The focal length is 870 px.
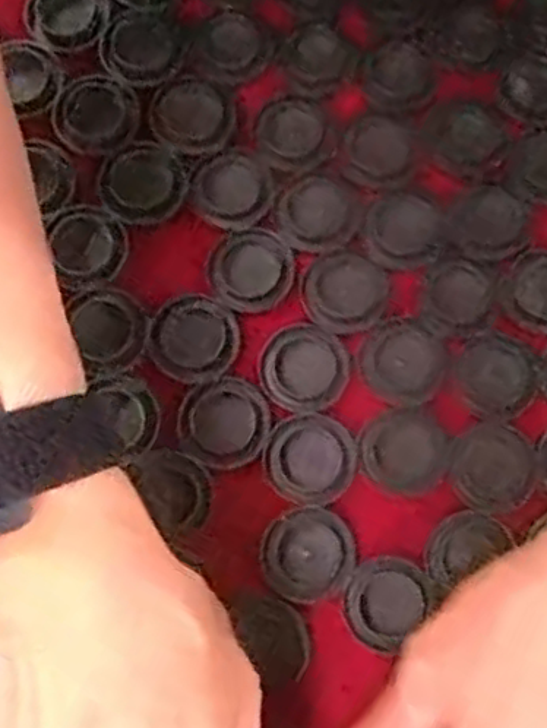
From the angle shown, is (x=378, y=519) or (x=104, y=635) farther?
(x=378, y=519)

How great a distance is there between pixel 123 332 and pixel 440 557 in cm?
14.1

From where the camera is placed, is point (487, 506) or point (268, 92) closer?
point (487, 506)

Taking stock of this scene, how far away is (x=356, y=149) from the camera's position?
34.0 centimetres

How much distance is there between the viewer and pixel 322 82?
345mm

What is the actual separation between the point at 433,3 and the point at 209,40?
3.67 inches

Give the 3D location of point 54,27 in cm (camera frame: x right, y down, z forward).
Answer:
(-8.7, -13.4, 34.9)

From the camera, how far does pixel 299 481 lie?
31.2 cm

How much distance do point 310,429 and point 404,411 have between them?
0.036 m

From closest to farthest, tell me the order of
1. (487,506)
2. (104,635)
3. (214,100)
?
(104,635) → (487,506) → (214,100)

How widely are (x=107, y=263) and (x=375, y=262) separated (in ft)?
0.332

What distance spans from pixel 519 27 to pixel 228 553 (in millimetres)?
241

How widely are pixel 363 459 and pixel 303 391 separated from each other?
0.110 ft

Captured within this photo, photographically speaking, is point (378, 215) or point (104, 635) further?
point (378, 215)

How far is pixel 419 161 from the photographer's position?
34.1 cm

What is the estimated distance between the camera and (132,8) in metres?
0.353

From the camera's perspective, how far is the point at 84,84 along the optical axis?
34.3 cm

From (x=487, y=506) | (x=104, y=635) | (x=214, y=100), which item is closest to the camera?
(x=104, y=635)

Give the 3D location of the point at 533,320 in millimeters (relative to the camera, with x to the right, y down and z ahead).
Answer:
(99, -16, 326)

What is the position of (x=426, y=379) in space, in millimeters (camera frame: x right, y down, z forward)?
(57, 6, 323)

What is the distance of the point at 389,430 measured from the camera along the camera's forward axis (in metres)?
0.318

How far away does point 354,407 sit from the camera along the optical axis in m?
0.319

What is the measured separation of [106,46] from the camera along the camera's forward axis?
1.139 ft
